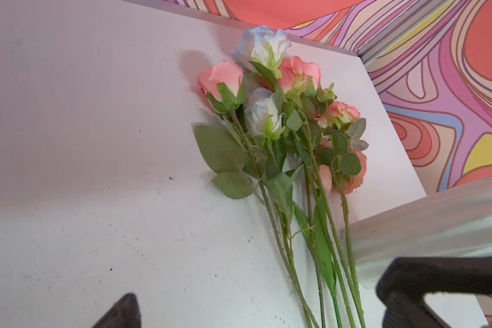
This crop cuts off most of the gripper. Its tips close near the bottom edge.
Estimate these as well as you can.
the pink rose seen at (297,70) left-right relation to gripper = right
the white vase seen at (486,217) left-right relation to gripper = right
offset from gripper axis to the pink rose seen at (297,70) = 5.5 centimeters right, then 3.6 centimeters down
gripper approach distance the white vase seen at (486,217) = 16.5 centimeters
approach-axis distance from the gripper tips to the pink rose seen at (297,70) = 39.2 centimeters
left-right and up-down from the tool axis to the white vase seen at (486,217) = 21.4 centimeters right, then 10.6 centimeters down
